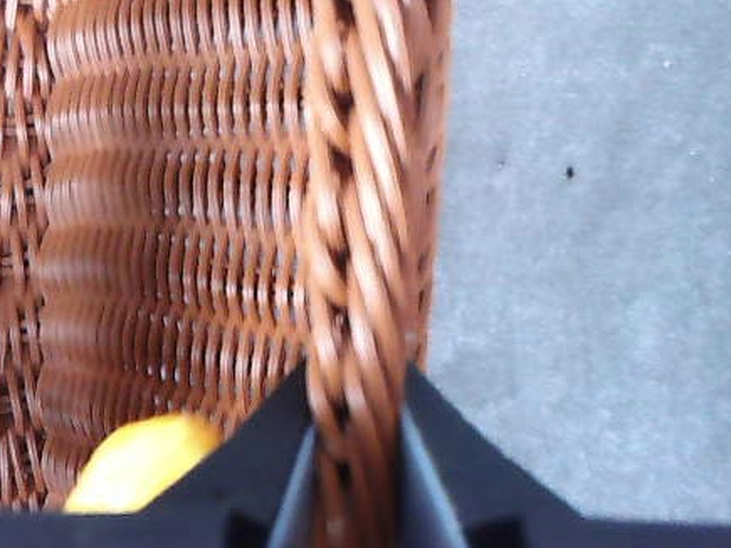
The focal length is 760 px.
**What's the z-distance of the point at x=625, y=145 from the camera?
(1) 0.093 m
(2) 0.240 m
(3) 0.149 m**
(2) 0.240 m

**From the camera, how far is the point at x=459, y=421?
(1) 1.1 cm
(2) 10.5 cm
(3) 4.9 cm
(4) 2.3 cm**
(2) 10.5 cm

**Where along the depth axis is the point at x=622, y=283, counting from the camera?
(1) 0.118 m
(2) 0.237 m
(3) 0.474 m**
(2) 0.237 m

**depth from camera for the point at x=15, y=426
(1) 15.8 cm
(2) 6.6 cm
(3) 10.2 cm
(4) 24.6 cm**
(4) 24.6 cm

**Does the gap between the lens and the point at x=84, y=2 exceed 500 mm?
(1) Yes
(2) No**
(2) No

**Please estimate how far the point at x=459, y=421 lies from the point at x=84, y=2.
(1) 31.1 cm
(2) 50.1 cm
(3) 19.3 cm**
(3) 19.3 cm

